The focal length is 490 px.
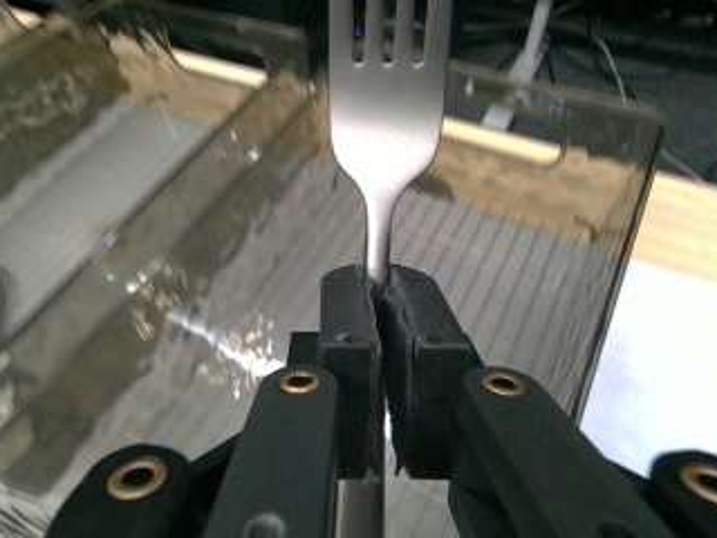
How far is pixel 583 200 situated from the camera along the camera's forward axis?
0.267 m

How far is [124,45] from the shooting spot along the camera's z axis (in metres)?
0.330

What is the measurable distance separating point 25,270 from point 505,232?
0.922ft

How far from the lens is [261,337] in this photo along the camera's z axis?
0.244 m

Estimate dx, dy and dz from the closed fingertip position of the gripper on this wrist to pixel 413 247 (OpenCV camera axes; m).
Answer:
(0.030, -0.018, 0.164)

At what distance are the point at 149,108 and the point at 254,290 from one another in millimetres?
197

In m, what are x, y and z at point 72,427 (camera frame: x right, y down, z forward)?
(-0.126, 0.070, 0.205)

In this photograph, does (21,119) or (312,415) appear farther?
(21,119)

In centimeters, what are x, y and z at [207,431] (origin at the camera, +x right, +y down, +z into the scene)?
(-6.9, 7.4, 21.8)

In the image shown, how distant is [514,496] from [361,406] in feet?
0.086

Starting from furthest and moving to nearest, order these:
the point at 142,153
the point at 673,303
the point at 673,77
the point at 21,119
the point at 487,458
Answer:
the point at 673,77 > the point at 142,153 > the point at 21,119 > the point at 673,303 > the point at 487,458

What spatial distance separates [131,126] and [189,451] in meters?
0.249

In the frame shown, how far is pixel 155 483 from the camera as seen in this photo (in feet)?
0.174

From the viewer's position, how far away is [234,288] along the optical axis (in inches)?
10.25

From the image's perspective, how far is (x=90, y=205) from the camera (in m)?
0.304

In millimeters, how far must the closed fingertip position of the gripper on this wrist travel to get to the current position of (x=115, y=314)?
141

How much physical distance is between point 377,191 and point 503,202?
8.58 inches

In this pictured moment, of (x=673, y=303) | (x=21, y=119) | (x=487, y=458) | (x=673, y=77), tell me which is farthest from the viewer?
(x=673, y=77)

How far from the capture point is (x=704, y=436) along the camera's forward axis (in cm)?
21.3

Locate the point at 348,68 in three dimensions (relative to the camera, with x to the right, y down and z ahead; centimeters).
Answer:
(-0.2, -3.4, 8.2)

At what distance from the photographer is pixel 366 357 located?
0.072 m

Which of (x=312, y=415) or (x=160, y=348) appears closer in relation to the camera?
(x=312, y=415)

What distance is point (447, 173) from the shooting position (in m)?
0.295

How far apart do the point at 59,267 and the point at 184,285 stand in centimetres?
9.3

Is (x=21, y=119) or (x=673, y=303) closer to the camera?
(x=673, y=303)

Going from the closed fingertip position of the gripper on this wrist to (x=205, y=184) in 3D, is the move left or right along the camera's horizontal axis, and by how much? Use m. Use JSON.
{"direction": "left", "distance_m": 0.075}

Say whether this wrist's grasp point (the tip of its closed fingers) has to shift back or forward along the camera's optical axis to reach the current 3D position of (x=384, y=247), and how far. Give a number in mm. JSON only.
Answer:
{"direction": "back", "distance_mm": 25}
